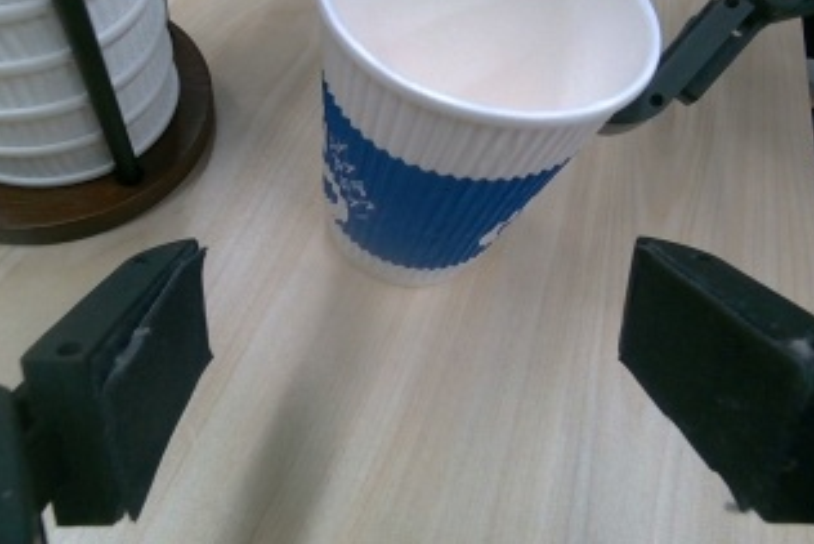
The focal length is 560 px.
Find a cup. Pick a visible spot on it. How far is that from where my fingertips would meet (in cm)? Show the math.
Where the fingertips would meet: at (408, 272), depth ~ 11.4 cm
Cup: at (490, 32), depth ~ 16.0 cm
Forward = object depth - fingertip depth = 16.0 - 11.4 = 4.6 cm
Right of the fingertips ~ 2.8 cm
Down from the fingertips ~ -6.6 cm
Distance = sqrt(forward**2 + right**2 + down**2) = sqrt(4.6**2 + 2.8**2 + (-6.6)**2) = 8.5 cm
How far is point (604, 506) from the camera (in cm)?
15.9
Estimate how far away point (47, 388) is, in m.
0.06
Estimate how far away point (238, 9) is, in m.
0.25
